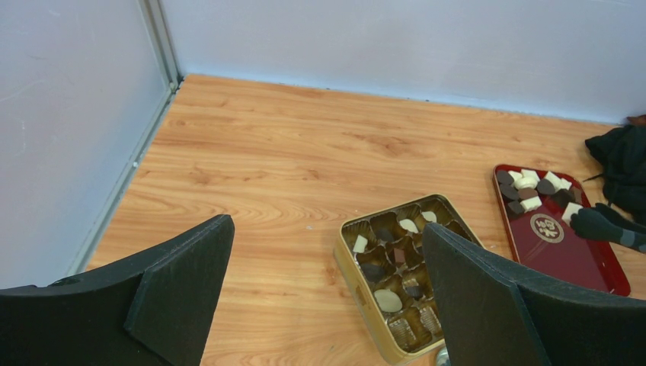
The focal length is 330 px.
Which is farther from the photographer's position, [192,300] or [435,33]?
[435,33]

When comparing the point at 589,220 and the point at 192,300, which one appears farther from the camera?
the point at 589,220

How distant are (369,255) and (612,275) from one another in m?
0.39

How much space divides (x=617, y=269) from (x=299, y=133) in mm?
560

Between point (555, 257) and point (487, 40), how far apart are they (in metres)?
0.42

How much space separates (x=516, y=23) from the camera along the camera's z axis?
2.027 feet

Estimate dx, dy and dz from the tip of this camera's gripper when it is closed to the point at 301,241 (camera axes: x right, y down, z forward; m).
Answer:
(-0.040, 0.062, 0.336)

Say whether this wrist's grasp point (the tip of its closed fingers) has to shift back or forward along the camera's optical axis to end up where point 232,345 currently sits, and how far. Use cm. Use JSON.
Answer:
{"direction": "forward", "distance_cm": 24.0}

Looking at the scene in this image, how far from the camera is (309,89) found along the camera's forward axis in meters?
0.71

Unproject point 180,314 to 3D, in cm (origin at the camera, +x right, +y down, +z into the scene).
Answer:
(-4.5, 3.9, 9.8)

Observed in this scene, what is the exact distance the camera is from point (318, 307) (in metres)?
0.43

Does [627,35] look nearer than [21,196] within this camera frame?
No

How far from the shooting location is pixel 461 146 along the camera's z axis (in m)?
0.65

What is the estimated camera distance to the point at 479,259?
9.5 centimetres

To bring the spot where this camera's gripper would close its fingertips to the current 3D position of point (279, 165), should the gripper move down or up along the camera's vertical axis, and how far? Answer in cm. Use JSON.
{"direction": "up", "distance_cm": 5.4}

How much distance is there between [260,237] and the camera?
0.48 meters

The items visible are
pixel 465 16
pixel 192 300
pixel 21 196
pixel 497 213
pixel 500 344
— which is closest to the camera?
pixel 500 344

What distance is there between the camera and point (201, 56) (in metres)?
0.68

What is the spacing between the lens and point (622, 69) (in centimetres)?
68.3

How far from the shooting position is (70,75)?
437 mm

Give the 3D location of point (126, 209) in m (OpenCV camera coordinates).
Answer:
(-0.302, 0.034, 0.486)

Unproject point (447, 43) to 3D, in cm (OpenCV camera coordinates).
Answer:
(23.7, -28.6, 65.2)

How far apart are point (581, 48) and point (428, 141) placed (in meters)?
0.36

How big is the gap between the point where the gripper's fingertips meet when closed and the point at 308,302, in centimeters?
31.4

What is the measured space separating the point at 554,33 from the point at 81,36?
0.81 m

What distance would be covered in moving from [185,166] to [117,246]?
0.16 metres

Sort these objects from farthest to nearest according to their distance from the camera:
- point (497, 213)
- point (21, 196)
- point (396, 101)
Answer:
1. point (396, 101)
2. point (497, 213)
3. point (21, 196)
